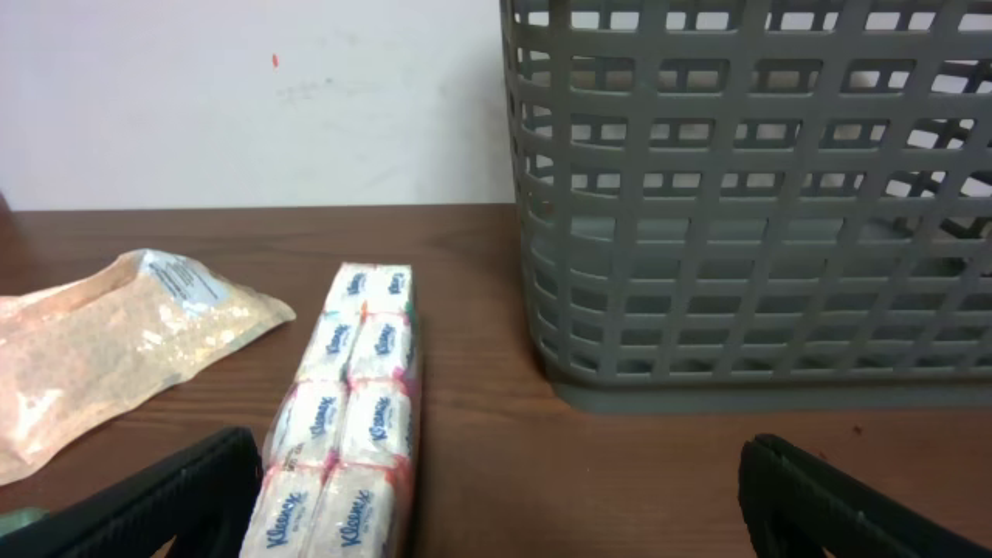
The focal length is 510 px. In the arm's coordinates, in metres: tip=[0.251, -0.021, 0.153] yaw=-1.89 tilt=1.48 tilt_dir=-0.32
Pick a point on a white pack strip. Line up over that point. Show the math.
White pack strip: at (357, 509)
Where the gripper would land: below the picture
Offset right in the picture ≈ -0.055 m
Offset up in the picture ≈ 0.058 m
Picture right, in the arm's axes = (cos(yaw), sin(yaw)) = (cos(-1.89), sin(-1.89)) = (-0.314, -0.949)
Picture up, in the arm's axes = (-sin(yaw), cos(yaw)) = (0.949, -0.314)
Move = offset right · picture right + offset up · picture up = -0.055 · (-0.314, -0.949) + 0.058 · (0.949, -0.314) = (0.072, 0.034) m
Goal = tip + move = (0.251, -0.021) + (0.072, 0.034) = (0.323, 0.013) m
Distance to move = √(0.072² + 0.034²) = 0.080 m
Lined up before moving (within 0.02 m)? 0.080 ≥ 0.02, so no
